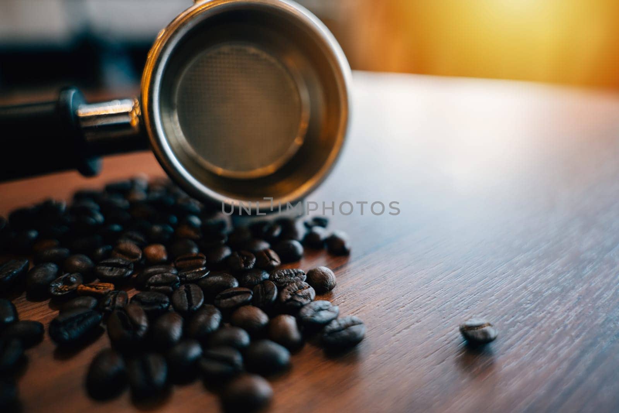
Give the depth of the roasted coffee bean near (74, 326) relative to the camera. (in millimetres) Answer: Roughly 112 millimeters.
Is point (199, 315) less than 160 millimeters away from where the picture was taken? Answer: Yes.
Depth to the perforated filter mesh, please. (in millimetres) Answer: The depth is 160 millimeters.
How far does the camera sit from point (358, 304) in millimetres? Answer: Its depth is about 125 millimeters.
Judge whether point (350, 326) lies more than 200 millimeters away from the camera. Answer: No.
